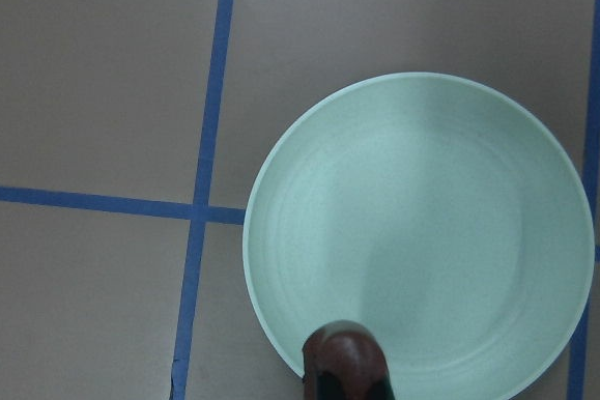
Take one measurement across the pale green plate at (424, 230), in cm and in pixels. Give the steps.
Physical span ≈ 19.8 cm
Edge pixels: (253, 183), (588, 297)
Span in the image = √((588 - 253)² + (297 - 183)²) = 354 px
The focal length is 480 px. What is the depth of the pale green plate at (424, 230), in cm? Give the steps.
Depth = focal length · physical span / span in the image = 480 · 19.8 / 354 = 26.8 cm
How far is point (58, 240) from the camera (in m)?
0.303
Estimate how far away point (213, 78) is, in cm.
30.7
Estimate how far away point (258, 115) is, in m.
0.304
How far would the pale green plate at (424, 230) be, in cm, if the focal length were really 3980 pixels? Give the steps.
Depth = focal length · physical span / span in the image = 3980 · 19.8 / 354 = 222.6 cm
